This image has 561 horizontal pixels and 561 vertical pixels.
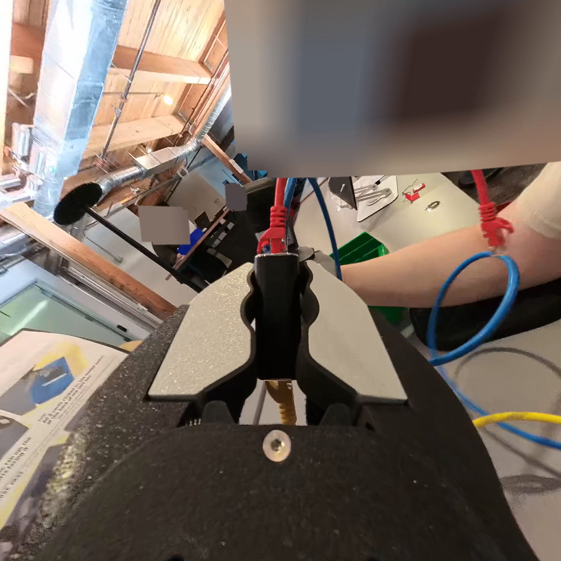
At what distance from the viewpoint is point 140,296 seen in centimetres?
287.3

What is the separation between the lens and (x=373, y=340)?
0.080 metres

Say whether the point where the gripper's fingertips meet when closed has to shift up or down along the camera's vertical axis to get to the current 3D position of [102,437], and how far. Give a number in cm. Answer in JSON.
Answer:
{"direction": "down", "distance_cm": 4.4}

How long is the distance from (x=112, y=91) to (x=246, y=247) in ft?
11.806

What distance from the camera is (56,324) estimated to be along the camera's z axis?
11.581 ft

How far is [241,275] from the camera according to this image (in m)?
0.112

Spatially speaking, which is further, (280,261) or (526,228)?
(526,228)

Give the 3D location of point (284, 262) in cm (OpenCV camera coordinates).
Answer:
(0.2, -0.8, 11.0)

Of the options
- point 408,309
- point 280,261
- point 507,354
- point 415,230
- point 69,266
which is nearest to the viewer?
point 280,261

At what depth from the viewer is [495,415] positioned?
25.5 cm

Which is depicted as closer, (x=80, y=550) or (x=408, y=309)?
(x=80, y=550)

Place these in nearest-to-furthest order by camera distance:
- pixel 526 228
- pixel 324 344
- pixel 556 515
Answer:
pixel 324 344 → pixel 556 515 → pixel 526 228

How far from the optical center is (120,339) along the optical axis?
3.826m

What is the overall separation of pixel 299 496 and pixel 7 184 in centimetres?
373.1

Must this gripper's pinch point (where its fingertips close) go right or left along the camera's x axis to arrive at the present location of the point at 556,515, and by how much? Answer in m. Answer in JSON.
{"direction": "right", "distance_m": 0.232}

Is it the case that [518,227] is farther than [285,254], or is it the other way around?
[518,227]

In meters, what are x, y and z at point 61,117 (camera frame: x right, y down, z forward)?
(-1.976, -1.473, 2.124)

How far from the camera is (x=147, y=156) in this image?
4625 millimetres

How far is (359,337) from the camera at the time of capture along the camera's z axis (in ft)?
0.263

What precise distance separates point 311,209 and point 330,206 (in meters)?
0.290

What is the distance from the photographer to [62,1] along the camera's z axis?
161.4 centimetres

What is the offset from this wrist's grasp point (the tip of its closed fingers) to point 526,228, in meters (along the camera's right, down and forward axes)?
(0.277, -0.050, 0.120)

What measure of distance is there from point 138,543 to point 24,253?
4877 mm

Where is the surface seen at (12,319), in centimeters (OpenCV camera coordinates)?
(-369.8, 53.8, 324.6)

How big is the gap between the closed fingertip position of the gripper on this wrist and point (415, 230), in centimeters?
56.8

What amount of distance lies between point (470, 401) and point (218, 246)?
150.3 cm

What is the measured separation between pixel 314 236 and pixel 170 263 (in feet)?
7.924
